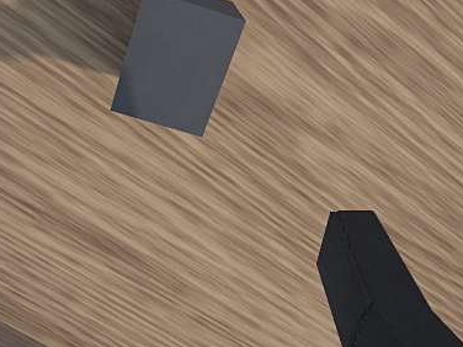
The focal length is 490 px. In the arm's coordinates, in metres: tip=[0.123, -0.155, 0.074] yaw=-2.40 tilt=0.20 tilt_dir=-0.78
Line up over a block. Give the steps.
Block: pixel (177, 57)
Where the gripper would land: (144, 107)
Offset right in the image: about 0.013 m
Offset up in the image: about 0.032 m
Image right, in the arm's axes = (cos(yaw), sin(yaw)) = (cos(-2.40), sin(-2.40)) = (-0.737, -0.675)
Image up, in the arm's axes = (-sin(yaw), cos(yaw)) = (0.675, -0.737)
Move = offset right * image right + offset up * image up = 0.013 * (-0.737, -0.675) + 0.032 * (0.675, -0.737) = (0.012, -0.032) m
Goal = tip + move = (0.123, -0.155) + (0.012, -0.032) = (0.135, -0.187) m
Distance to move = sqrt(0.012^2 + (-0.032)^2) = 0.034 m
Lined up before the move (within 0.02 m)? 0.034 >= 0.02, so no
